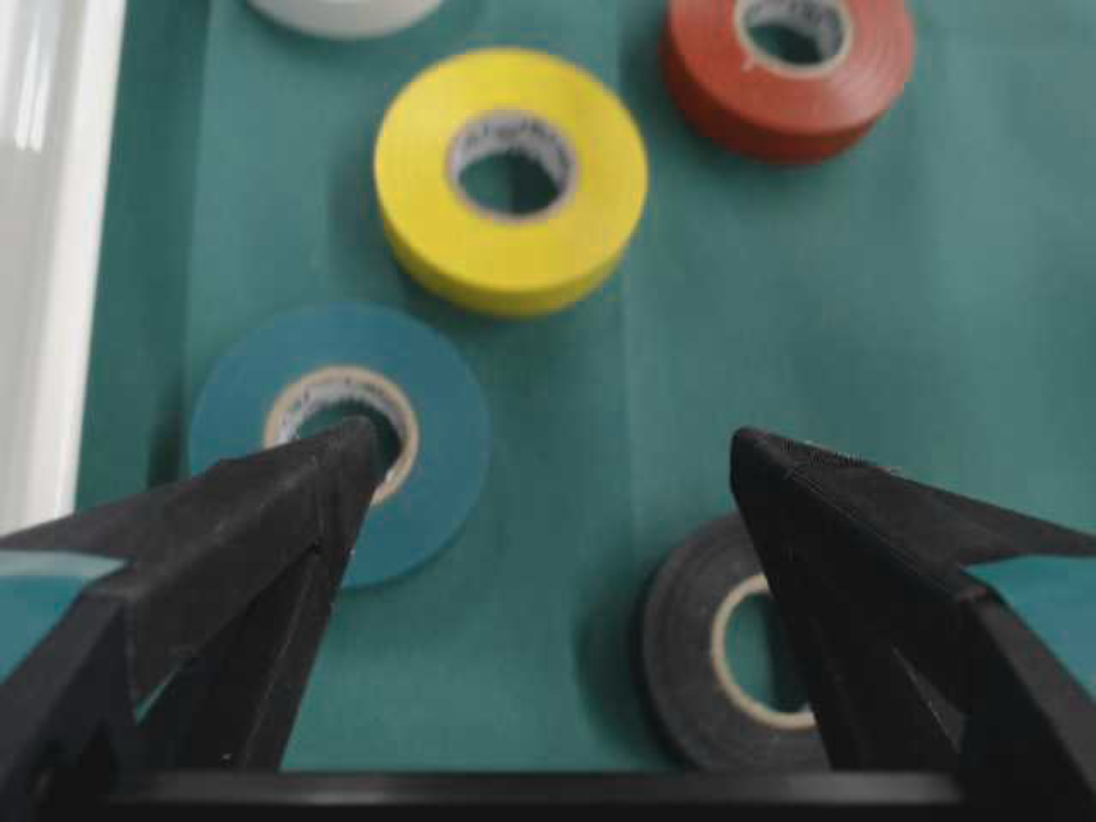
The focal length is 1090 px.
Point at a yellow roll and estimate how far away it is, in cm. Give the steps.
Position in the image: (497, 101)
Edge pixels: (377, 183), (646, 183)
Size in pixels = 646 − 377 = 269 px
Physical size ≈ 7.3 cm
Distance = focal length × physical size / size in pixels = 1090 × 7.3 / 269 = 29.6 cm
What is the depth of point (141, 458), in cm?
27.6
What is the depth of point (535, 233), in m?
0.290
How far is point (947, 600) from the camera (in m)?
0.096
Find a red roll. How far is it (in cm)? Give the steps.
Position in the image: (774, 110)
Edge pixels: (668, 82), (905, 82)
Size in pixels = 905 − 668 = 237 px
Physical size ≈ 6.9 cm
Distance = focal length × physical size / size in pixels = 1090 × 6.9 / 237 = 31.7 cm
